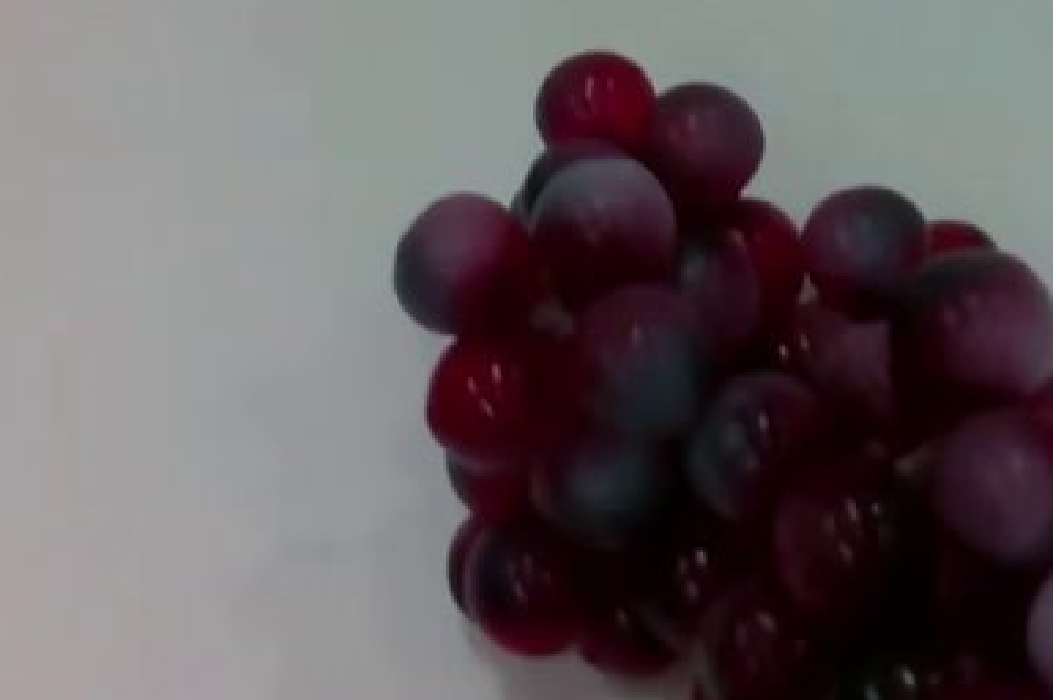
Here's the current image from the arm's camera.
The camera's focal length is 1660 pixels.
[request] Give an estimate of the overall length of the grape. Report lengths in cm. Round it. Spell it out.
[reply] Two centimetres.
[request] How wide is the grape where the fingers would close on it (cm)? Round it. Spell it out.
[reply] One centimetre.
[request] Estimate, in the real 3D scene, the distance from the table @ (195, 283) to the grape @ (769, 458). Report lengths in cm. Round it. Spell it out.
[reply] Fourteen centimetres.
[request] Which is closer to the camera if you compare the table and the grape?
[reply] The grape.
